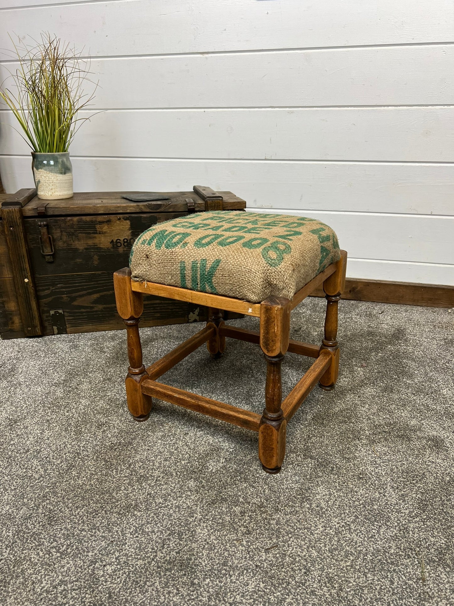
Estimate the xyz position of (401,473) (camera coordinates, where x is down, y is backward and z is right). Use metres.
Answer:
(0.33, -0.83, 0.34)

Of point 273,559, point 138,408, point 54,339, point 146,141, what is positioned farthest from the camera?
point 146,141

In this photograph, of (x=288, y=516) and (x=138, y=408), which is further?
(x=138, y=408)

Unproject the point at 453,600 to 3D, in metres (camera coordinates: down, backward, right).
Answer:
(0.42, -0.61, 0.32)

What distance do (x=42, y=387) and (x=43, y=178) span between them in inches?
27.2

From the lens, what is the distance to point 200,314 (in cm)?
151

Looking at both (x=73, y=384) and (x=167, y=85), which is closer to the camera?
(x=73, y=384)

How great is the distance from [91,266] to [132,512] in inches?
33.0

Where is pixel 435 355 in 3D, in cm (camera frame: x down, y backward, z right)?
(15, -127, 62)

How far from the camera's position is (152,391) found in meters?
0.95

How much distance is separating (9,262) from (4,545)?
87cm

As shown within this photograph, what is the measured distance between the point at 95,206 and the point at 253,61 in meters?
0.77

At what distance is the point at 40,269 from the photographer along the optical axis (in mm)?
1353

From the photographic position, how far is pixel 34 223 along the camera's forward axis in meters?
1.31

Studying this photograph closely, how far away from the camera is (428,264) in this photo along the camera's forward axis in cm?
164

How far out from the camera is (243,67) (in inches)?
60.2

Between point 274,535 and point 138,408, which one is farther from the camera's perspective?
point 138,408

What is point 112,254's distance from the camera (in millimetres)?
1383

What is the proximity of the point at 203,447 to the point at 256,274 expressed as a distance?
0.41 metres

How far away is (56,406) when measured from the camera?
3.46 feet

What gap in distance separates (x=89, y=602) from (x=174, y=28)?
1674mm

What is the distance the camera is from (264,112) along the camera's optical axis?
1.57 m

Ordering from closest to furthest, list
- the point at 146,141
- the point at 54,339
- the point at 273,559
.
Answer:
1. the point at 273,559
2. the point at 54,339
3. the point at 146,141
